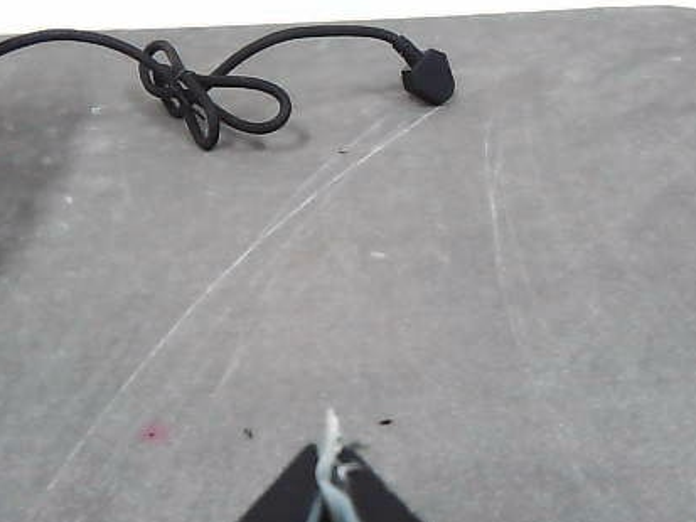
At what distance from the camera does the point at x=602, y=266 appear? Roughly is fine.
15 inches
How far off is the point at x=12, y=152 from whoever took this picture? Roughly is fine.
19 inches
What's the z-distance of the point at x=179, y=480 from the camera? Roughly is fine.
10 inches
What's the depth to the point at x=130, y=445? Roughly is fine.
11 inches
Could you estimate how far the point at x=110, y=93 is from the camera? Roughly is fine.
23 inches
